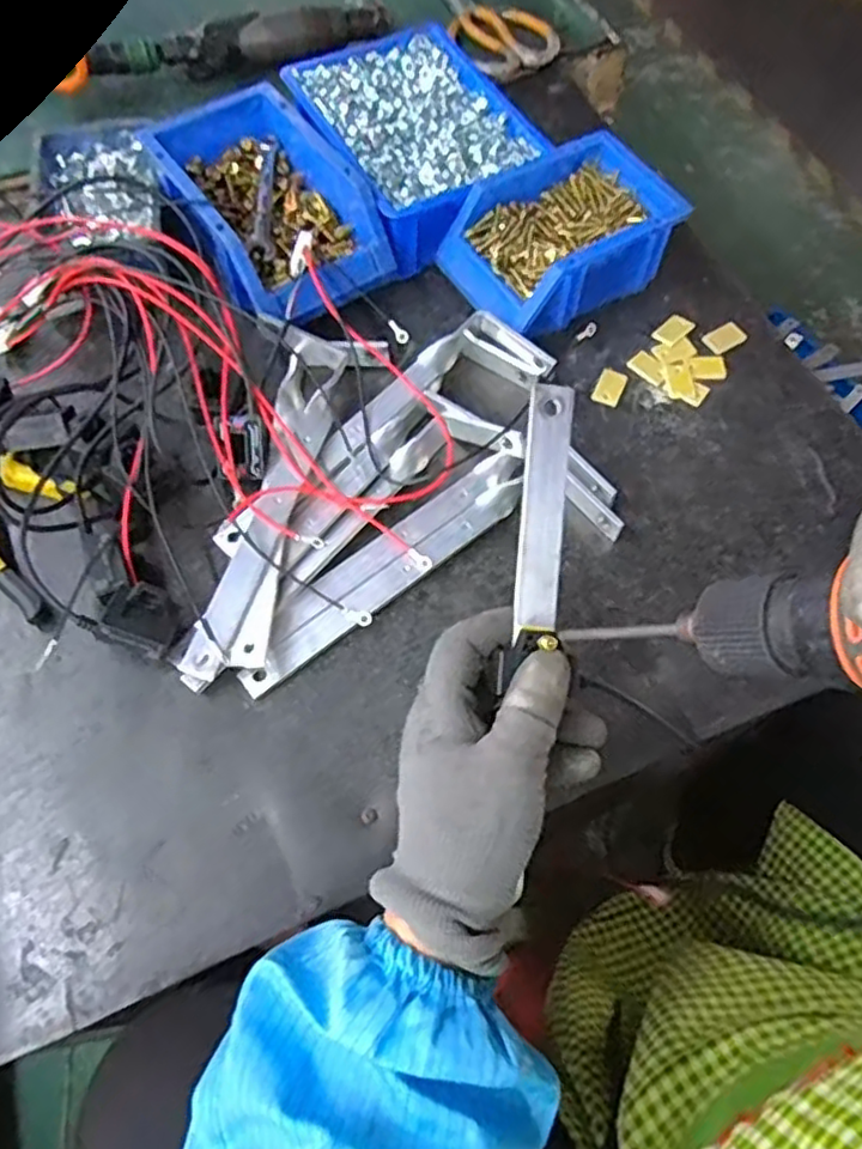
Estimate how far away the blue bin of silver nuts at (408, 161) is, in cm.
60.9
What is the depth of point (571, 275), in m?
0.525
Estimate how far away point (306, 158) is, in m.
0.527
